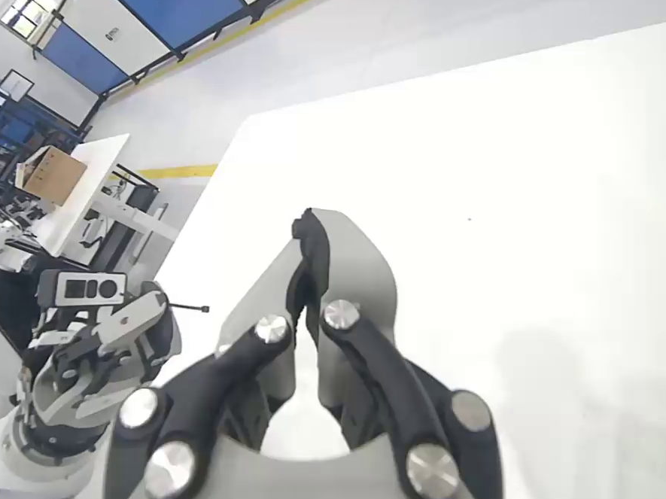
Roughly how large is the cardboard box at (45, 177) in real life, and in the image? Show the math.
Actual size ≈ 21.7 cm
Opposite edges: (35, 195), (61, 151)
Size in pixels = sqrt((61 - 35)^2 + (195 - 151)^2) = 51 px
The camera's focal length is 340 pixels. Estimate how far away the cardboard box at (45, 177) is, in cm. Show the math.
Depth = focal length * actual size / size in pixels = 340 * 21.7 / 51 = 144.7 cm
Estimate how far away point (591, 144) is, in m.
0.31
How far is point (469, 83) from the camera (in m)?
0.42
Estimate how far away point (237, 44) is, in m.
2.84
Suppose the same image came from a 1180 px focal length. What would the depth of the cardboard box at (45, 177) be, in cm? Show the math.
Depth = focal length * actual size / size in pixels = 1180 * 21.7 / 51 = 502.1 cm
